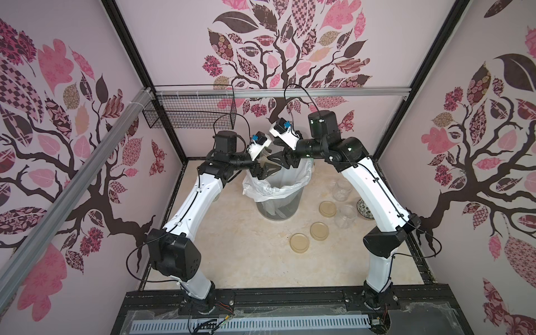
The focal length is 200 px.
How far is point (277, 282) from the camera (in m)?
0.803
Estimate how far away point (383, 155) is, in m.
1.231
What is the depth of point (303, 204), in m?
1.027
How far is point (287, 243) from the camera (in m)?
0.900
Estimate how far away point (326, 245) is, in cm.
89.5
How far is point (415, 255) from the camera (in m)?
0.889
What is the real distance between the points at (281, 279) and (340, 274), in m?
0.245
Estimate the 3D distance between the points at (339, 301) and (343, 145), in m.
0.617
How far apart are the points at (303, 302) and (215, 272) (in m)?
0.373
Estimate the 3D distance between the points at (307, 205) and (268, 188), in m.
0.360
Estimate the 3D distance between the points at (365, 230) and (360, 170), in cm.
57.8
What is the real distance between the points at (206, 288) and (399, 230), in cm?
57.4
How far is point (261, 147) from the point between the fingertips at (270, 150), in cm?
3.7
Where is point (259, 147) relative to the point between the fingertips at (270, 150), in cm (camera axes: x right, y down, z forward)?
-3.5, -0.6, -1.9
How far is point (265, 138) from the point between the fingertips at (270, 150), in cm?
5.0
